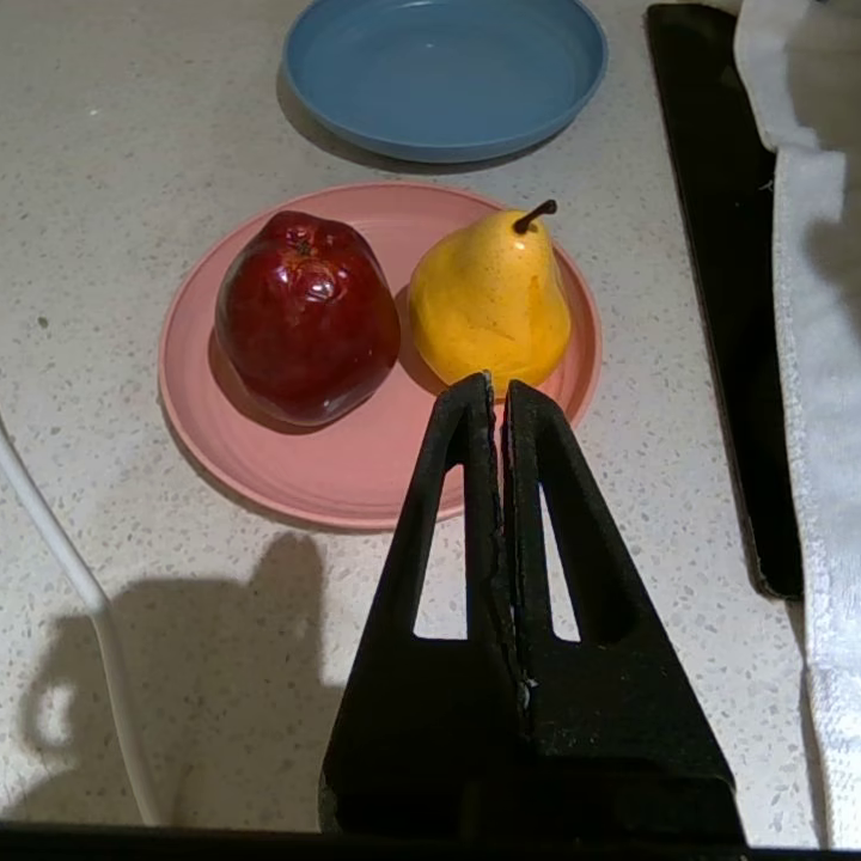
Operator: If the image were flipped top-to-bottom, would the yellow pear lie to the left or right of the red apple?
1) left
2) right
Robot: 2
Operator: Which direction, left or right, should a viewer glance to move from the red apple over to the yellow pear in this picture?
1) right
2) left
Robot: 1
